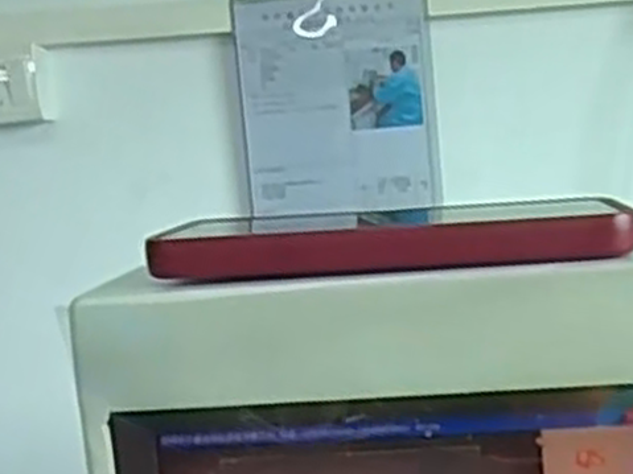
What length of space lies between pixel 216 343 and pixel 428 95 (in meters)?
0.79

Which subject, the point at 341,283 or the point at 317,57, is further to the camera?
the point at 317,57

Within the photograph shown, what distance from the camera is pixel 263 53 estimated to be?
1.12 meters

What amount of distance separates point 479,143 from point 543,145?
72mm

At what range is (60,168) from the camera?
3.907 ft

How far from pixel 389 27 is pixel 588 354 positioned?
31.77 inches

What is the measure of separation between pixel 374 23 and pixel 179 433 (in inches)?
31.78

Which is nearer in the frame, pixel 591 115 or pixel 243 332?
pixel 243 332

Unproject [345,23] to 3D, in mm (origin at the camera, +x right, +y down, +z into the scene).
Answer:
(31, -230, 1108)

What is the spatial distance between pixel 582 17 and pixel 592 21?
0.040ft

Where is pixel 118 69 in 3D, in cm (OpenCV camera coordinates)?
(-22.0, -18.7, 115.7)

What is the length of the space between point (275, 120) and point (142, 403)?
2.583ft

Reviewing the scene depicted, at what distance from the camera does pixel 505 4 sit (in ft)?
3.65

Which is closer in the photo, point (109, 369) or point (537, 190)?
point (109, 369)

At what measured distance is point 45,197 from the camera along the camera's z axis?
1.20m

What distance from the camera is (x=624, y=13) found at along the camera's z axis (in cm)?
109.1

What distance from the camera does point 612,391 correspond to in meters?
0.34

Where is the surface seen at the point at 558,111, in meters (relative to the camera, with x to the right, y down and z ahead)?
(0.266, -0.138, 1.127)

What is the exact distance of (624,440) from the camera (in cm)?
34.2

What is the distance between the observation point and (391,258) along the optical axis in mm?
355

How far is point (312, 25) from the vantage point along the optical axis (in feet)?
3.61
